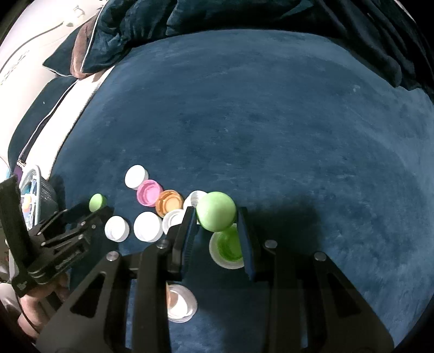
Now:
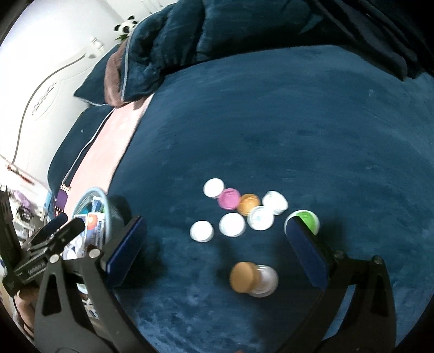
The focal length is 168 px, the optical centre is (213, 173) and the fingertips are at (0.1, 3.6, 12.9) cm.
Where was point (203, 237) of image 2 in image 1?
[116, 236]
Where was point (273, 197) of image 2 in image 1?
[198, 199]
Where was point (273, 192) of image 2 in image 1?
[200, 192]
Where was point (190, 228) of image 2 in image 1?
[106, 223]
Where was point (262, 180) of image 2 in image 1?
[192, 174]
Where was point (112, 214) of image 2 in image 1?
[43, 197]
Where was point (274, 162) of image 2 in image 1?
[211, 153]
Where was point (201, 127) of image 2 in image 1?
[142, 104]
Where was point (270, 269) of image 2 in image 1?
[183, 292]
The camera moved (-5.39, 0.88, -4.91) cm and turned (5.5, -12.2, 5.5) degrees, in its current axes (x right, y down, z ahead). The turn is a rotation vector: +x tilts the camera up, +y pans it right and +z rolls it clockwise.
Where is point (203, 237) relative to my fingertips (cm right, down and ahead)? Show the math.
In image 1: (116, 236)
Lens distortion: too large to triangulate
Estimated depth: about 21.7 cm
Right of the camera: about -1.4 cm
Down from the camera: about 8.8 cm
Offset = (right, down, depth) - fingertips = (-1.4, 8.8, 21.7) - (0.1, 3.6, 12.9) = (-1.5, 5.2, 8.8) cm
If I closed now, would that point be between the fingertips? no
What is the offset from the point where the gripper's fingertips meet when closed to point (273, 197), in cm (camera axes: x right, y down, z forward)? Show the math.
In image 1: (198, 199)
Lens distortion: too large to triangulate
Estimated depth: about 20.0 cm
Right of the camera: about 7.6 cm
Down from the camera: about 3.0 cm
Offset = (right, down, depth) - fingertips = (7.6, 3.0, 20.0) - (0.1, 3.6, 12.9) = (7.5, -0.6, 7.1) cm
If I closed now, would that point be between the fingertips? no
